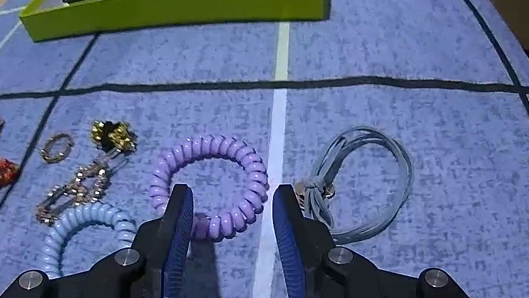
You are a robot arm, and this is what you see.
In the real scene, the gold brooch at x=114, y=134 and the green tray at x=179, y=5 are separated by 11cm, point to point.
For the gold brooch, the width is 2cm.
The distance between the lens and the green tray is 23cm.
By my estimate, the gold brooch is 17cm from the camera.
